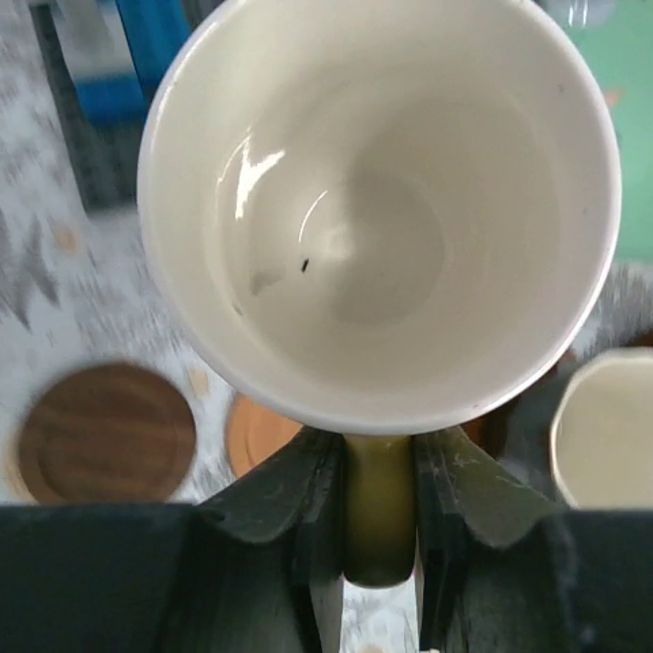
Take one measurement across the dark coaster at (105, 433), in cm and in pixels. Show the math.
True size: about 8.9 cm
Edge pixels: (19, 433), (194, 430)
Size in the image = sqrt((194 - 19)^2 + (433 - 430)^2) = 175 px
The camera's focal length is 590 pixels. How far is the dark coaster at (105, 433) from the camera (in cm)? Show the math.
Distance = focal length * true size / size in the image = 590 * 8.9 / 175 = 30.0 cm
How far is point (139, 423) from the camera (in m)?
0.320
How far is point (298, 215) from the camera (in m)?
0.133
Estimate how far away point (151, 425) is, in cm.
32.1
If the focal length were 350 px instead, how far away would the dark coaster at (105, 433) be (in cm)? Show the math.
Distance = focal length * true size / size in the image = 350 * 8.9 / 175 = 17.8 cm
